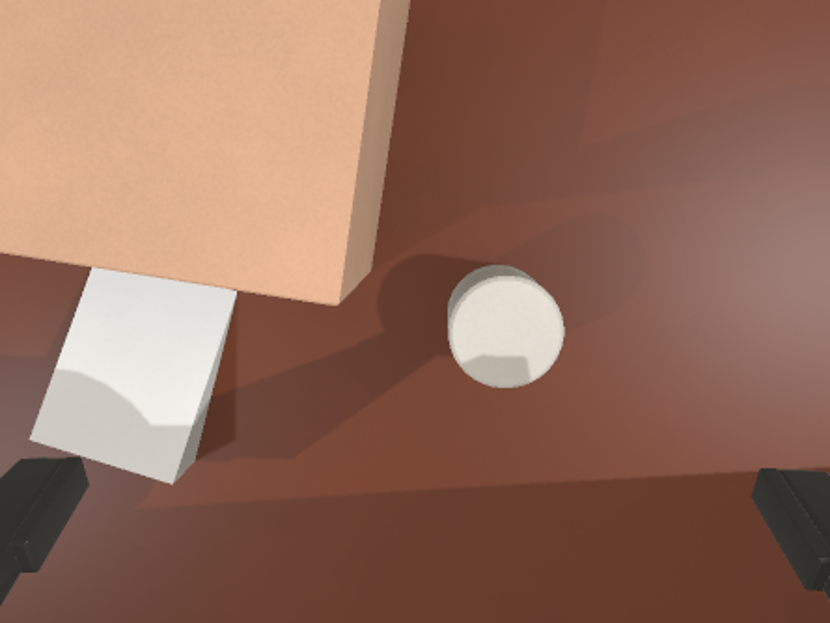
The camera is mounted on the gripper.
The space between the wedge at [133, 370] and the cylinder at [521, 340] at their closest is 6 cm.
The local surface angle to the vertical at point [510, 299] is 90°.
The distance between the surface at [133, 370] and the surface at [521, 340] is 10 cm.
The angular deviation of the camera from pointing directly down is 9°.
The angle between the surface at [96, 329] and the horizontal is 18°.
